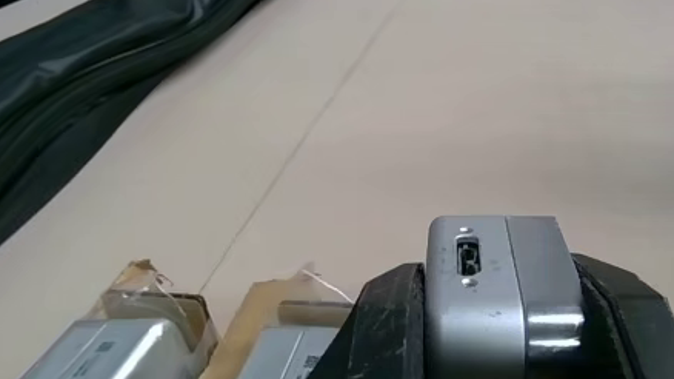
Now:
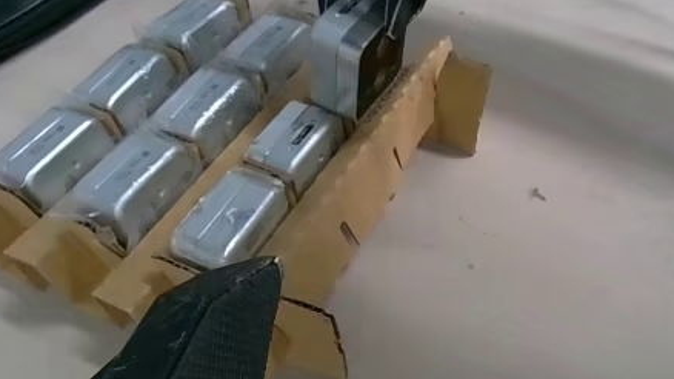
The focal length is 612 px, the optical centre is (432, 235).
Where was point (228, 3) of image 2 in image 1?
[164, 324]
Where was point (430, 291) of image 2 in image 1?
out of view
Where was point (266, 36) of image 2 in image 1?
out of view
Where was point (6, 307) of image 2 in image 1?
out of view
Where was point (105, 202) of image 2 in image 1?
out of view
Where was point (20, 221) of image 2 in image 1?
out of view
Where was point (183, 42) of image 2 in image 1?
out of view
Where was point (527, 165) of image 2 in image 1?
out of view
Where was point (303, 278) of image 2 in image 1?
out of view
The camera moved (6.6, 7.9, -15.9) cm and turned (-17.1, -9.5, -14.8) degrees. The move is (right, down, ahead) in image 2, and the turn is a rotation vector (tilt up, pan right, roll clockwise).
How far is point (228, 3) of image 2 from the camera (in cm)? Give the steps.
Same point in image 1: (164, 324)
Lens distortion: small
Without the rotation = (164, 324) rotated by (17.1, 9.5, 14.8) degrees = (284, 86)
Disparity in y = 86 − 3 = 83 px
Pixels from centre = 86 − 235 = -149 px
Depth = (focal length × move down − pixels from centre × move ahead) / disparity = (612 × 7.9 − (-149) × (-15.9)) / 83 = (4834.8 − 2369.1) / 83 = 2465.7 / 83 = 29.7 cm
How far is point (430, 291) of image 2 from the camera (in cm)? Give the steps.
Same point in image 1: out of view, so can't triangulate
Estimated depth ≈ 24.8 cm
